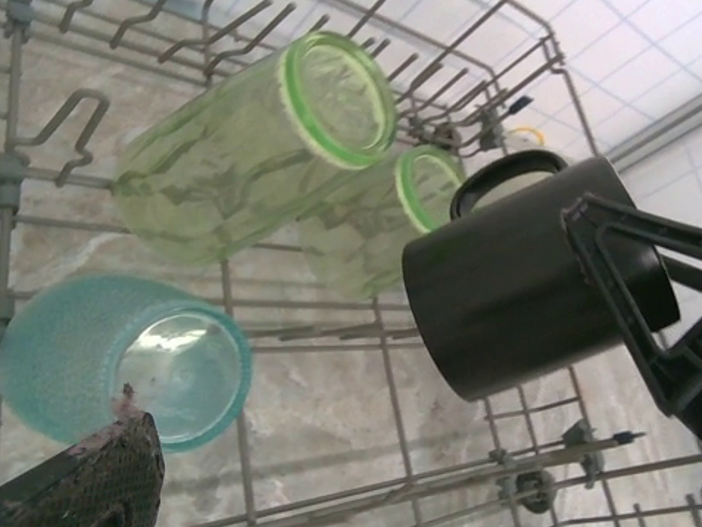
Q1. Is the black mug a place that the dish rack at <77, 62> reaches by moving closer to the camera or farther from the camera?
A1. closer

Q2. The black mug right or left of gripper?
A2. right

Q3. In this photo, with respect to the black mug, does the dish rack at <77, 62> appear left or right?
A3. left

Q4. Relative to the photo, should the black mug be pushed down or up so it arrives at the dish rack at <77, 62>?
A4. up

